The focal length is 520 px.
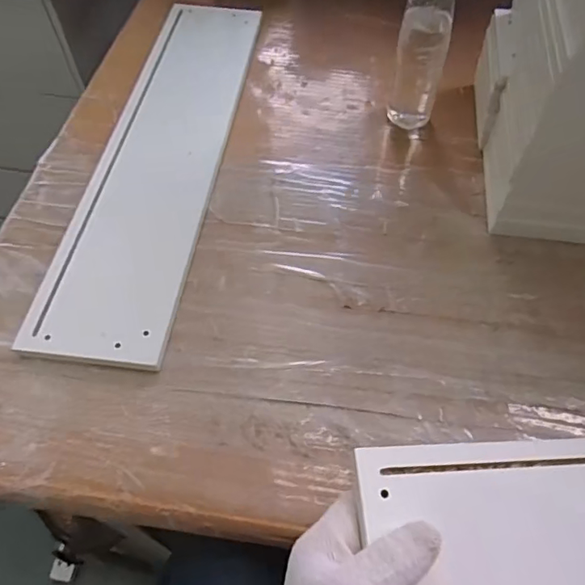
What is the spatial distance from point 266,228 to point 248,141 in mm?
128

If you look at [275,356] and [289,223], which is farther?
[289,223]

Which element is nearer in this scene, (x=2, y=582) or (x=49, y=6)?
(x=49, y=6)

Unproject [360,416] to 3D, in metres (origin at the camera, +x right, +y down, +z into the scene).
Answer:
(0.059, 0.106, 0.445)

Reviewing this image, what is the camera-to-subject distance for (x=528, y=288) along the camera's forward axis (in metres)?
0.527

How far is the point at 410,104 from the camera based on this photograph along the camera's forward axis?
0.612 metres

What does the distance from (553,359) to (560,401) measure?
45 millimetres

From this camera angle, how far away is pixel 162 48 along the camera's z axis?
720 mm

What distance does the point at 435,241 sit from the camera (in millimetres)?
554

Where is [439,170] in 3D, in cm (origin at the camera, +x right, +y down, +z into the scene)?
(17.9, -14.7, 62.6)

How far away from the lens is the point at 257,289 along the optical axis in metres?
0.520

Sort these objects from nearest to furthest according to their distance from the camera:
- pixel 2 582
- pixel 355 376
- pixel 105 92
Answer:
pixel 355 376 < pixel 105 92 < pixel 2 582

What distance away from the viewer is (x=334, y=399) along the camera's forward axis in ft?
1.493

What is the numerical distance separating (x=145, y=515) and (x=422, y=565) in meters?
0.232

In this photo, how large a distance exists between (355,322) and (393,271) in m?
0.075

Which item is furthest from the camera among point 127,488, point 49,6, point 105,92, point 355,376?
point 49,6

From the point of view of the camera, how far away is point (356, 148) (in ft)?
2.106

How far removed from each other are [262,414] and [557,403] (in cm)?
26.2

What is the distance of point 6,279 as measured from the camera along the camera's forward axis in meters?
0.519

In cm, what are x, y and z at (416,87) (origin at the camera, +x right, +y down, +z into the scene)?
(14.2, -23.4, 59.0)

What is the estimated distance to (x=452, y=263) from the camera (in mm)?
540
